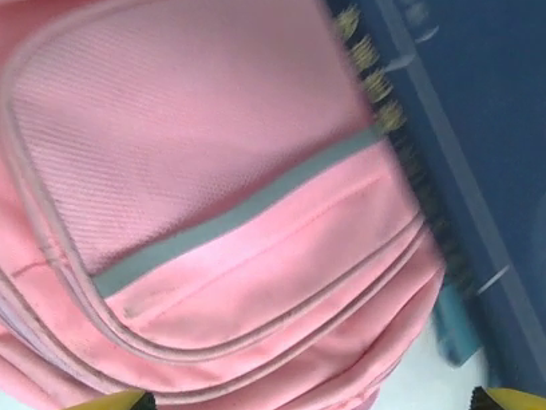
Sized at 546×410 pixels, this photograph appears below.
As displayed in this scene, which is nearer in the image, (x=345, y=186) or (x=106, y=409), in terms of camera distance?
(x=106, y=409)

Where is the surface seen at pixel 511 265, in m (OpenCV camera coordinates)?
(0.053, 0.014, 0.113)

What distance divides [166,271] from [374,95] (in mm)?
121

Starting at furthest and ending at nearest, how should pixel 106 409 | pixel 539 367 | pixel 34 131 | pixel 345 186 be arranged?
pixel 345 186 → pixel 34 131 → pixel 539 367 → pixel 106 409

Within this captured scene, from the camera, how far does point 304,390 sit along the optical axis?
0.26 meters

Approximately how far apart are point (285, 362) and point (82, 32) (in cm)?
17.2

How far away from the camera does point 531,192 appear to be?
12.1cm

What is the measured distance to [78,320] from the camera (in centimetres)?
20.5

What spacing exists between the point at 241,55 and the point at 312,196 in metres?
0.07

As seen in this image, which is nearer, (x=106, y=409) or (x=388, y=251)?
(x=106, y=409)

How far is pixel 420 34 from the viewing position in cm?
12.2

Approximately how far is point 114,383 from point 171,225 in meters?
0.07

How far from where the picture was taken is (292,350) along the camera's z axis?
26.0cm

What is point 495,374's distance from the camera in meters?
0.12

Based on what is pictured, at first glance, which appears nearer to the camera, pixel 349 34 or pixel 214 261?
pixel 349 34

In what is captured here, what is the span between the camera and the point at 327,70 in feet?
0.86

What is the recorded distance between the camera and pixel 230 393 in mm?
244

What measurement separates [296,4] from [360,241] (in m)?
0.12

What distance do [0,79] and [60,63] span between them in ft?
0.07

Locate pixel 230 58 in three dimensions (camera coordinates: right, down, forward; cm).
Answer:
(-1.8, -6.3, 22.9)

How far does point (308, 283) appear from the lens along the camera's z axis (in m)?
0.25

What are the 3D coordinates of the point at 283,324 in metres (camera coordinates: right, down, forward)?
(0.005, 0.055, 0.238)

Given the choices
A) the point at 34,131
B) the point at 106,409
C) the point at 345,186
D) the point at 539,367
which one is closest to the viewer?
the point at 106,409
